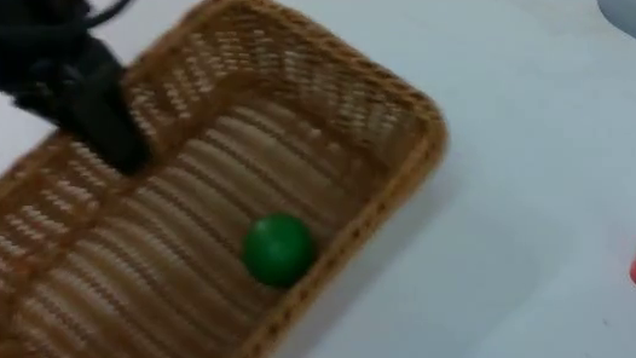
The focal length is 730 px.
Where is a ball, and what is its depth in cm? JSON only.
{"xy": [279, 247], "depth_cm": 49.3}
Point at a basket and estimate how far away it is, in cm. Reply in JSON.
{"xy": [129, 323], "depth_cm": 50.7}
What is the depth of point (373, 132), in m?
0.558
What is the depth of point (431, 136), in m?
0.492
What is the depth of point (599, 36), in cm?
67.4
